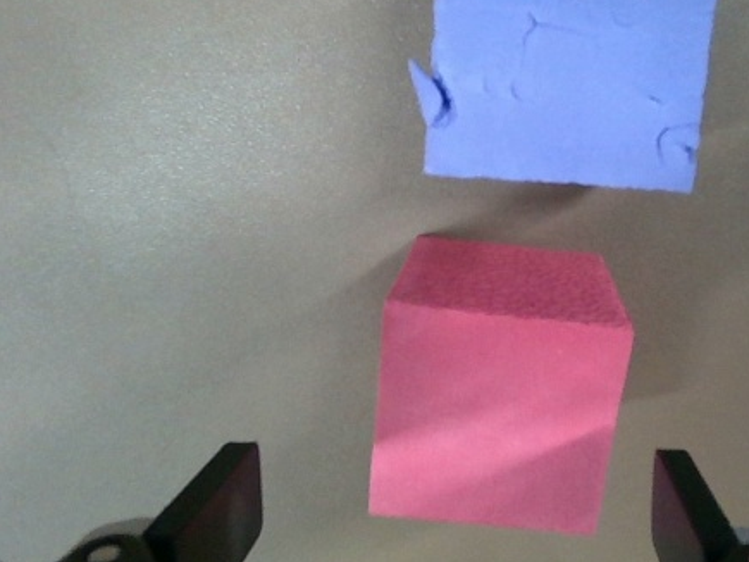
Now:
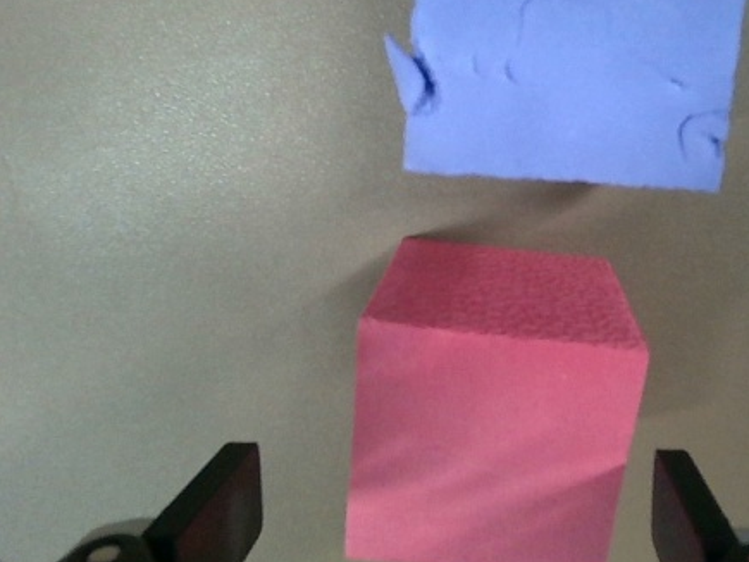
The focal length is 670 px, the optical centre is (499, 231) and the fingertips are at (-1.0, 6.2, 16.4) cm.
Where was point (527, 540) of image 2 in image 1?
[527, 496]
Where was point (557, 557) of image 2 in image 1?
[552, 512]
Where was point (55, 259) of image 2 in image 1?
[106, 254]
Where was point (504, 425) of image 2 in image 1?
[508, 394]
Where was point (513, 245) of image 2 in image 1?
[517, 242]
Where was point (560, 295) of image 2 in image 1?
[557, 284]
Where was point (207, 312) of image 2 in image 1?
[241, 302]
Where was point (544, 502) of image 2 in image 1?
[542, 462]
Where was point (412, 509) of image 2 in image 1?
[428, 469]
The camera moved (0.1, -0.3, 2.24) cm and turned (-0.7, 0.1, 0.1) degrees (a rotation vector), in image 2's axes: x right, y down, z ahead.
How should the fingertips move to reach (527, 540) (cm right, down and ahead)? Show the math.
Match in image 1: (527, 496)
Lens distortion: small
Corrected for the turn = (527, 496) rotated by (0.7, -0.1, -0.1) degrees = (526, 487)
Parallax in y = 487 - 540 = -53 px
Pixels from centre = 487 - 231 = 256 px
Depth = (focal length · move down - pixels from centre · move ahead) / parallax = (670 · (-0.3) - 256 · 2.24) / (-53) = (-201 - 573.44) / (-53) = -774.44 / (-53) = 14.6 cm
Right of the camera = (x - centre x) · depth / focal length = (527 - 499) · 14.6 / 670 = 0.6 cm
Down from the camera = (y - centre y) · depth / focal length = (540 - 231) · 14.6 / 670 = 6.7 cm
Offset = (right, down, depth) - fingertips = (0.6, 6.7, 14.6) - (-1.0, 6.2, 16.4) = (1.6, 0.5, -1.8) cm
Between the fingers? yes
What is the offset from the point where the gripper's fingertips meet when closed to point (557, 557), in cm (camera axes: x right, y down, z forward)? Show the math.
Match in image 1: (552, 512)
Lens distortion: small
Corrected for the turn = (552, 512) rotated by (0.7, -0.1, -0.1) degrees = (551, 502)
Parallax in y = 502 - 557 = -55 px
Pixels from centre = 502 - 231 = 271 px
Depth = (focal length · move down - pixels from centre · move ahead) / parallax = (670 · (-0.3) - 271 · 2.24) / (-55) = (-201 - 607.04) / (-55) = -808.04 / (-55) = 14.7 cm
Right of the camera = (x - centre x) · depth / focal length = (557 - 499) · 14.7 / 670 = 1.3 cm
Down from the camera = (y - centre y) · depth / focal length = (557 - 231) · 14.7 / 670 = 7.2 cm
Offset = (right, down, depth) - fingertips = (1.3, 7.2, 14.7) - (-1.0, 6.2, 16.4) = (2.3, 1.0, -1.7) cm
Between the fingers? maybe
